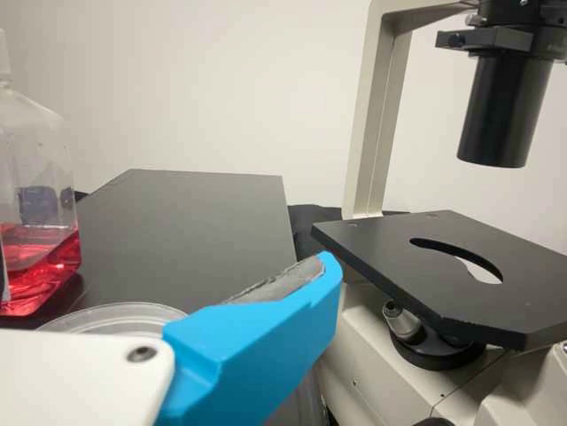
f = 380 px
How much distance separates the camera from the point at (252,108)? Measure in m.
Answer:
Roughly 1.018 meters
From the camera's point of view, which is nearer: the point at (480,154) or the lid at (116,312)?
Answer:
The lid at (116,312)
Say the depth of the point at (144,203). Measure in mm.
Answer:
Roughly 467 millimeters
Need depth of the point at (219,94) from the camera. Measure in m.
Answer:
Roughly 1.008 meters
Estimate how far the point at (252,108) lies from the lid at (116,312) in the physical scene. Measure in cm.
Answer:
Roughly 86.0 centimeters
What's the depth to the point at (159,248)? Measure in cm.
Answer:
Roughly 34.8 centimeters
